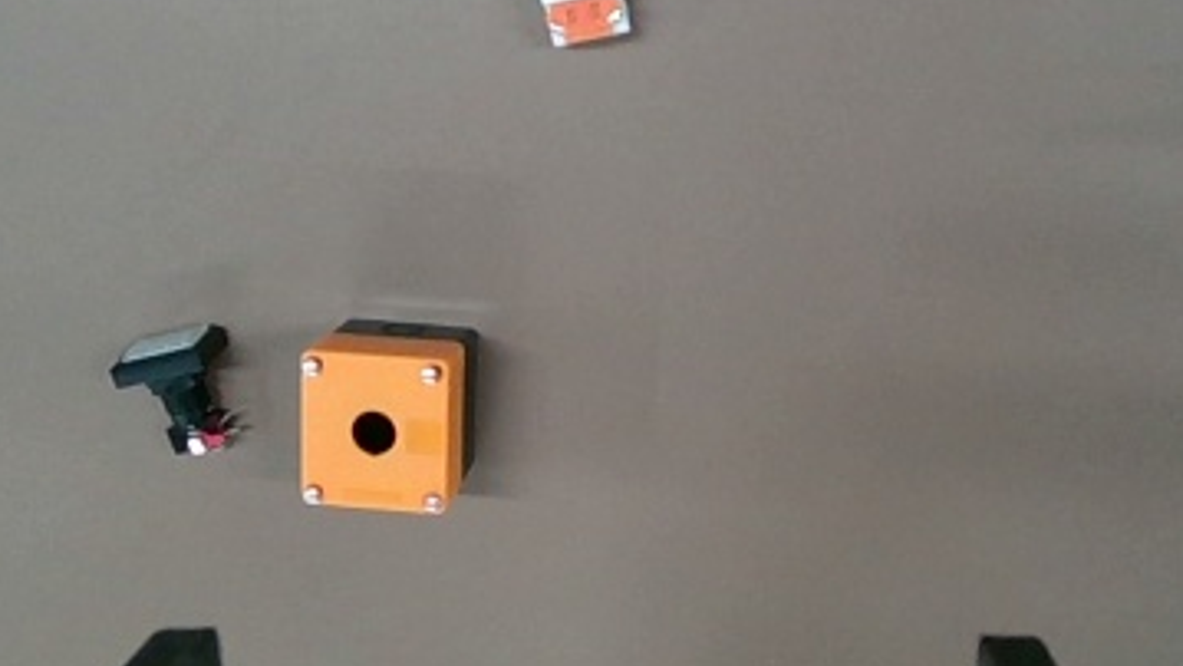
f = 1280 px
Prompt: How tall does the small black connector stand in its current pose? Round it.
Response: 3 centimetres

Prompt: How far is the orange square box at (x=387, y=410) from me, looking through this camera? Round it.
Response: 60 centimetres

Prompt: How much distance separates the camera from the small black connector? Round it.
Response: 64 centimetres

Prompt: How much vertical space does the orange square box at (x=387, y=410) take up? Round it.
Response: 6 centimetres

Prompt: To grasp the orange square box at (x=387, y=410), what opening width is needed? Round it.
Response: 8 centimetres

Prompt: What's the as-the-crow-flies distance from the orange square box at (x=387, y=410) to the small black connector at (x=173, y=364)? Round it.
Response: 13 centimetres

